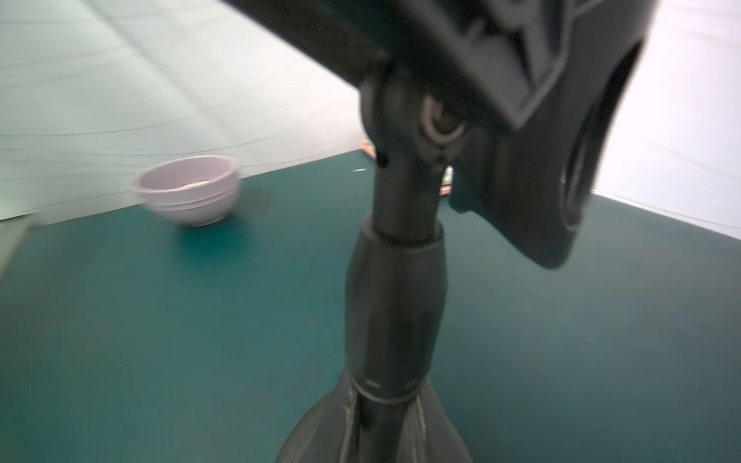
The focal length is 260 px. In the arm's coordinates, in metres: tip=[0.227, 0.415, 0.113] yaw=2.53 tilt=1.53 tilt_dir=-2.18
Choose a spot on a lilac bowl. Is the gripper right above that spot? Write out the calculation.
Lilac bowl: pixel (187, 189)
Spot straight below the gripper: below the picture
Gap right in the picture ≈ -0.231 m
Gap up in the picture ≈ 0.237 m
Picture right, in the arm's axes = (cos(yaw), sin(yaw)) = (cos(2.53), sin(2.53)) = (-0.819, 0.574)
Picture up, in the arm's axes = (-sin(yaw), cos(yaw)) = (-0.574, -0.819)
Move = gap right · picture right + gap up · picture up = -0.231 · (-0.819, 0.574) + 0.237 · (-0.574, -0.819) = (0.053, -0.327) m
Goal = tip + move = (0.227, 0.415) + (0.053, -0.327) = (0.280, 0.088) m
Distance to move = √(0.053² + (-0.327)²) = 0.331 m
Lined up (within 0.02 m)? 0.331 ≥ 0.02, so no
